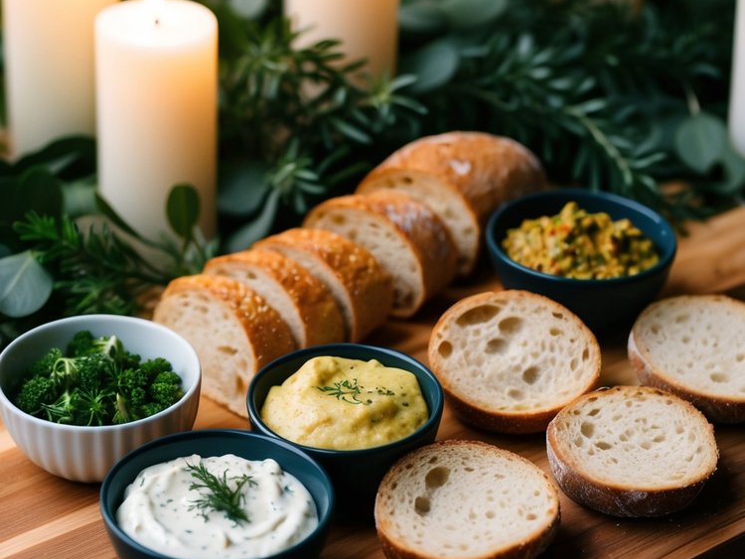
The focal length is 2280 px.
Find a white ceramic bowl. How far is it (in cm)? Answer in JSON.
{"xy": [94, 440], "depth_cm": 110.2}
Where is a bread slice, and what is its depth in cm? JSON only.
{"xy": [464, 515], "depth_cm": 108.0}
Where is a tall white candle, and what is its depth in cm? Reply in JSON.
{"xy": [156, 105], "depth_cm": 128.3}
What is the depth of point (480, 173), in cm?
131.7
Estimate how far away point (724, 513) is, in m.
1.119
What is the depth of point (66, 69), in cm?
136.2
